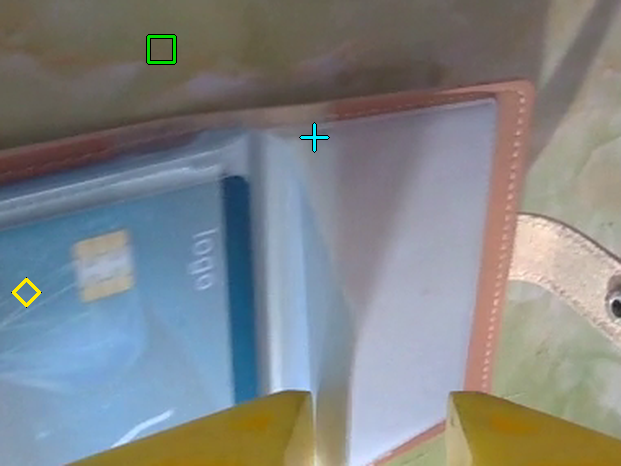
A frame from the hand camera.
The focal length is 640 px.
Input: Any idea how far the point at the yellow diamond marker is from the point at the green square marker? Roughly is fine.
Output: approx 5cm
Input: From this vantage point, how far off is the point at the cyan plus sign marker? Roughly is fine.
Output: Its depth is about 12cm.
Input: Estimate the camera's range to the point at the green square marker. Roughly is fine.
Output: Approximately 11cm.
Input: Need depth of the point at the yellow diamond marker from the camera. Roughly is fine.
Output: It's 10cm away.
